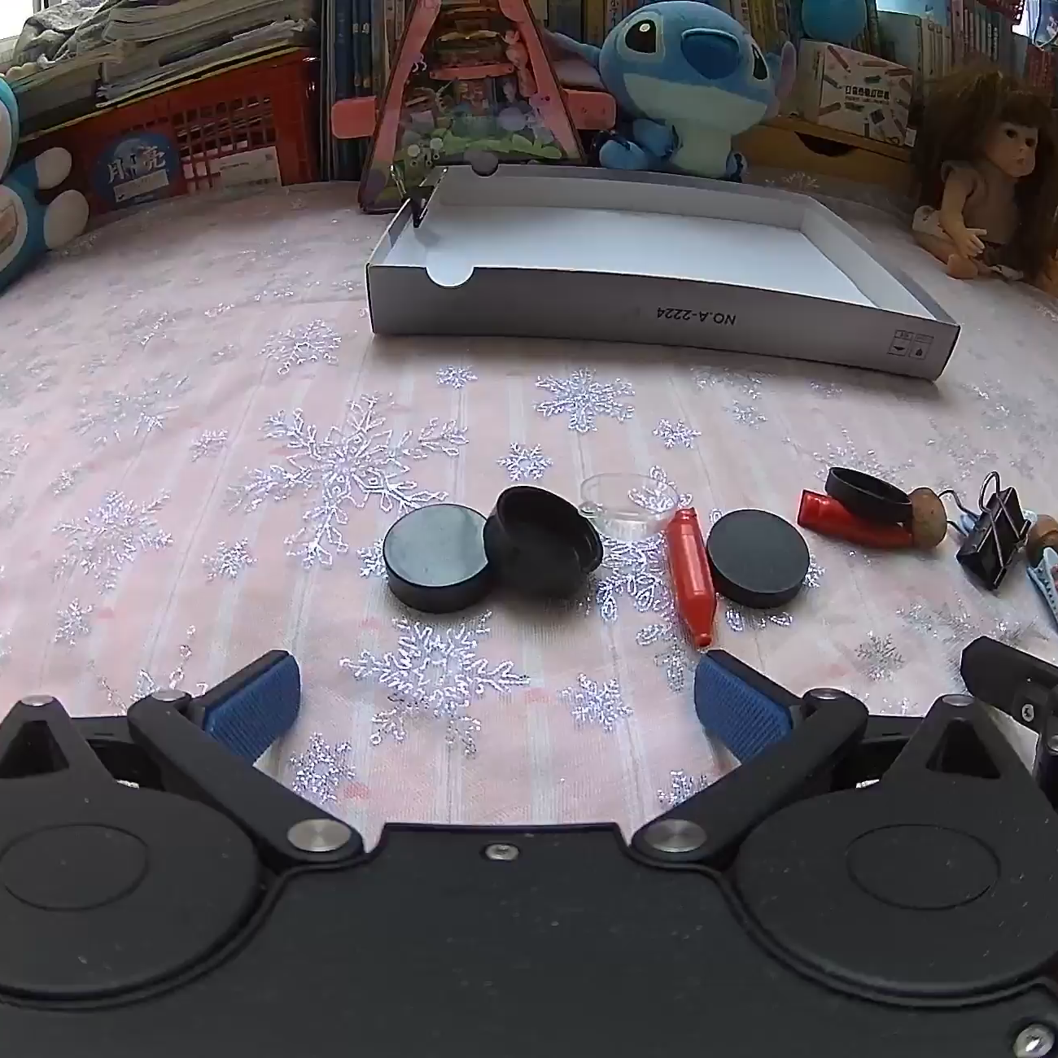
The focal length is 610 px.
Ignore everything else; how wide is the open black round case seen at x=542, y=542, in millimeters?
32
Compared to 50 mm, is the black round lid seen at x=437, y=566 wider? (yes/no)
No
What distance separates the red crayon seen at x=692, y=574 from the camera, in millimeters?
168
Which has the lower depth value, the snowflake tablecloth seen at x=139, y=456 or the open black round case seen at x=542, y=542?
open black round case
